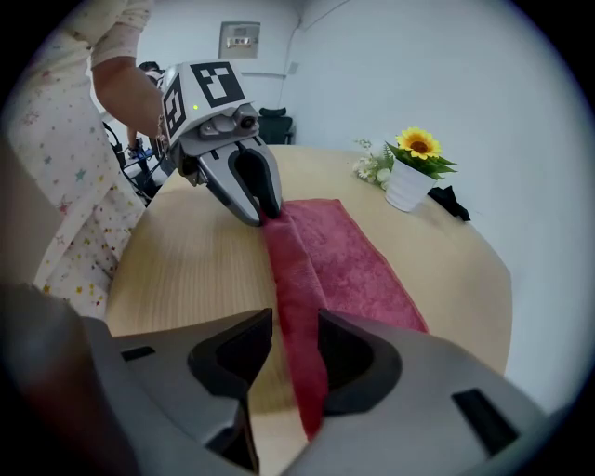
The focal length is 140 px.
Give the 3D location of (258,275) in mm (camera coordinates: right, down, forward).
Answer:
(-38, 36, 139)

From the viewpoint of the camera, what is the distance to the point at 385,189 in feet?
1.12

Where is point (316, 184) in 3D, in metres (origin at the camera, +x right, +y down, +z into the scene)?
(0.047, -0.129, 0.309)

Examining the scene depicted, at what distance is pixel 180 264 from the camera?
0.437 feet

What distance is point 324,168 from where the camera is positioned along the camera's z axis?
398mm

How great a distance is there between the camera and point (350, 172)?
1.344ft

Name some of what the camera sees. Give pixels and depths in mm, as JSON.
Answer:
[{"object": "sunflower pot", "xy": [406, 186], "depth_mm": 243}]

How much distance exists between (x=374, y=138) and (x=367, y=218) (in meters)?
0.84

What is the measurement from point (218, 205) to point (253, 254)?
12.2 cm

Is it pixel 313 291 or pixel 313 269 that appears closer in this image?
pixel 313 291

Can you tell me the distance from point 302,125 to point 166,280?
1.93m

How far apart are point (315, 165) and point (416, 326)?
455 mm

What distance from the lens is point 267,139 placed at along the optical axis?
1510 millimetres

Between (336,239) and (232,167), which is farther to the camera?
(336,239)

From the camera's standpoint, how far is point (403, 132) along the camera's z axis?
0.687 ft

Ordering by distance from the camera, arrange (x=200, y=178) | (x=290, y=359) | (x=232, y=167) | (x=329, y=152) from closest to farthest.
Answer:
(x=290, y=359), (x=232, y=167), (x=200, y=178), (x=329, y=152)

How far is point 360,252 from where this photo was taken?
0.18m

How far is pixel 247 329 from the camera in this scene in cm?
6.8
